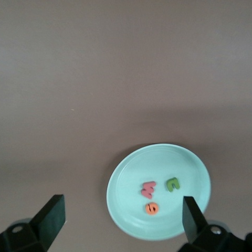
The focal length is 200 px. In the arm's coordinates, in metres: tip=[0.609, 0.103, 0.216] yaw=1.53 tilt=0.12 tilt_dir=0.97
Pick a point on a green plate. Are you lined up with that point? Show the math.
Green plate: pixel (127, 202)
Spot straight below the gripper: (119, 138)
Error right in the image ~ 0.011 m
Error up in the image ~ -0.127 m
Image right, in the arm's axes = (cos(yaw), sin(yaw)) = (cos(1.53), sin(1.53)) = (0.041, 0.999)
Image up, in the arm's axes = (-sin(yaw), cos(yaw)) = (-0.999, 0.041)
Move = error right * image right + error up * image up = 0.011 * (0.041, 0.999) + (-0.127) * (-0.999, 0.041) = (0.127, 0.006) m
Target = tip + move = (0.609, 0.103) + (0.127, 0.006) = (0.736, 0.109) m
Length of the move = sqrt(0.127**2 + 0.006**2) = 0.127 m
Lined up (within 0.02 m)? 0.127 >= 0.02, so no
